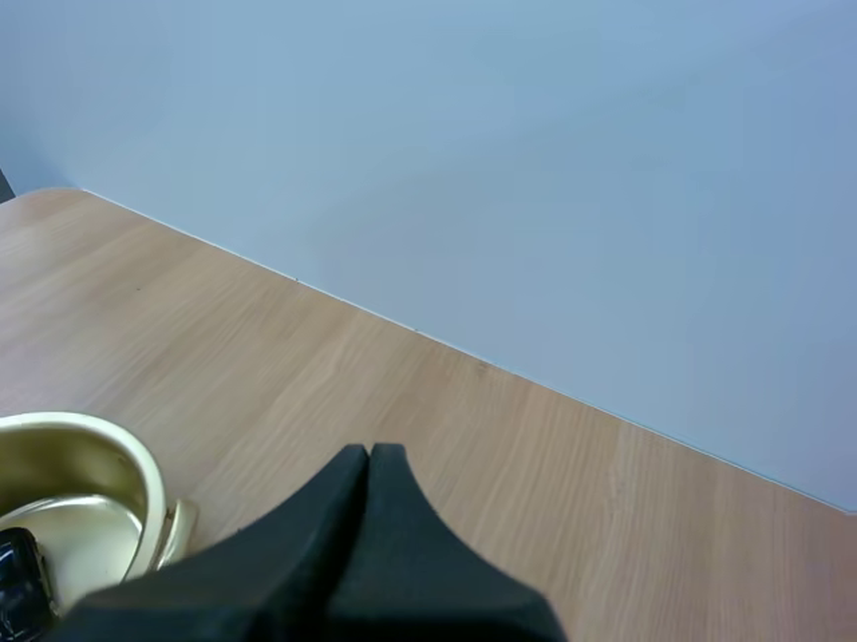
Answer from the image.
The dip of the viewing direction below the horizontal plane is 44 deg.
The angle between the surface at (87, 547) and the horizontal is 2 deg.
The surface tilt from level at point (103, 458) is 81 deg.
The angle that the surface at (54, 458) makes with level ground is 82 deg.
